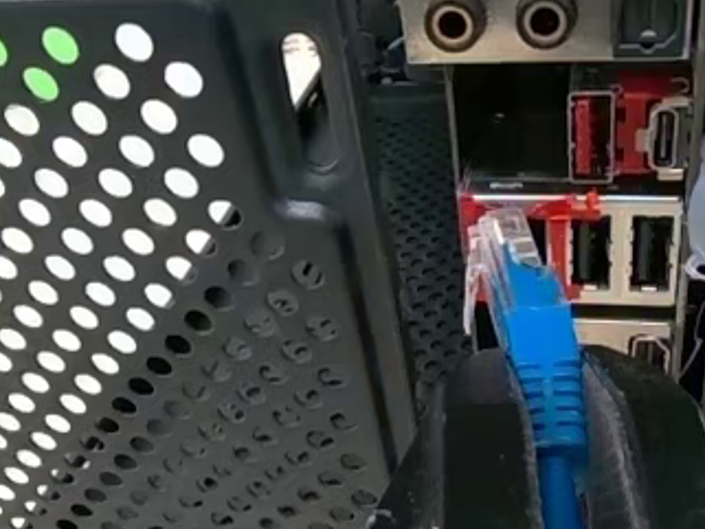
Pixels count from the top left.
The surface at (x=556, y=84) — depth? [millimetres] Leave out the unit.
122
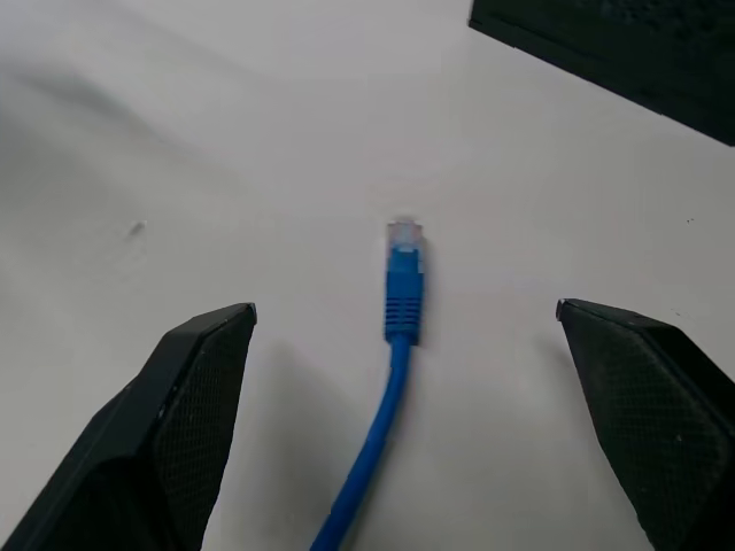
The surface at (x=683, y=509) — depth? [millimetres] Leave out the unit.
62
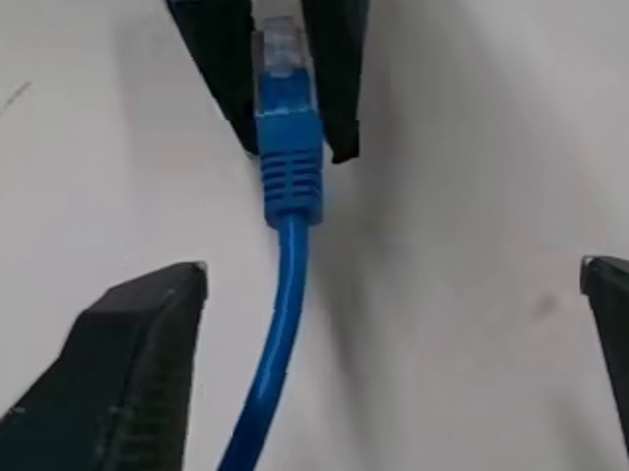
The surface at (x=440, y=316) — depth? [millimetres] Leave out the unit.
176
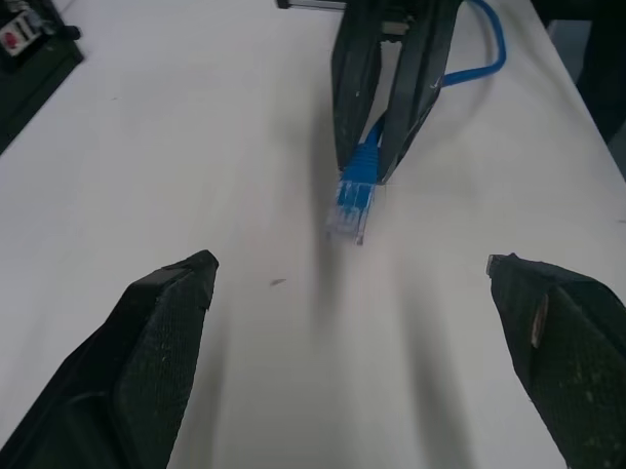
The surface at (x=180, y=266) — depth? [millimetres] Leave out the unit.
93
